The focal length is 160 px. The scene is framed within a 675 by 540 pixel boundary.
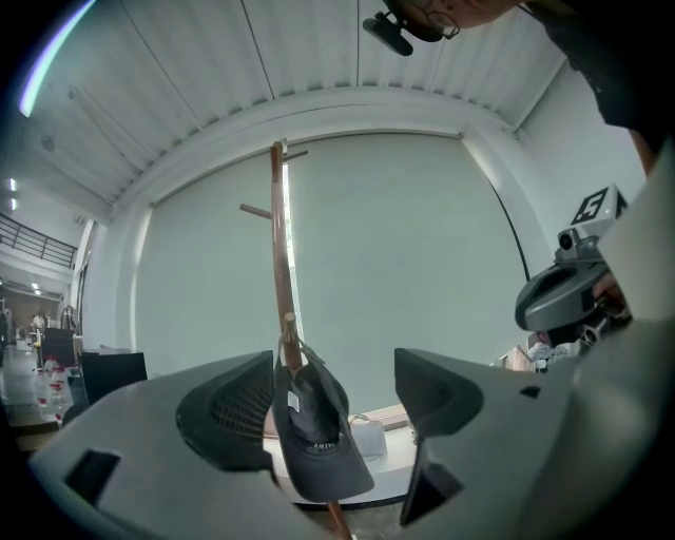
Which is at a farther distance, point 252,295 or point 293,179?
point 293,179

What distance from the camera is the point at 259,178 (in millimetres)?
1106

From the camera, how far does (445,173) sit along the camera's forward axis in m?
1.043

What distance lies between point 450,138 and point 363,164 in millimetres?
1126

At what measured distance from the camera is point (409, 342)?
805mm

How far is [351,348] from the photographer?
81.2cm

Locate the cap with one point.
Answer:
[313, 435]

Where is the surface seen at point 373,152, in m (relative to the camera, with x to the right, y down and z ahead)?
(0.290, -0.968, 1.107)

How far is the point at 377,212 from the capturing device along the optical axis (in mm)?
980

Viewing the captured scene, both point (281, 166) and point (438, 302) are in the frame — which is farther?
point (438, 302)

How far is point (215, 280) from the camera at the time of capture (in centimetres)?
93.6

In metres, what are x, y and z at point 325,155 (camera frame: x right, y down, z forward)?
(-0.105, -0.933, 1.119)

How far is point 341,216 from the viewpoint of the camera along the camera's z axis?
98.4 cm

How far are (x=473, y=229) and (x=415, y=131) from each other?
107.6 centimetres

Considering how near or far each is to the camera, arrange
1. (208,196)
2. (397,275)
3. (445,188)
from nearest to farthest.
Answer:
(397,275) → (445,188) → (208,196)

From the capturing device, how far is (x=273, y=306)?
0.877 meters

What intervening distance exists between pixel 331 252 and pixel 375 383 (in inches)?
31.31

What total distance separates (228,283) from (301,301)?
0.524 m
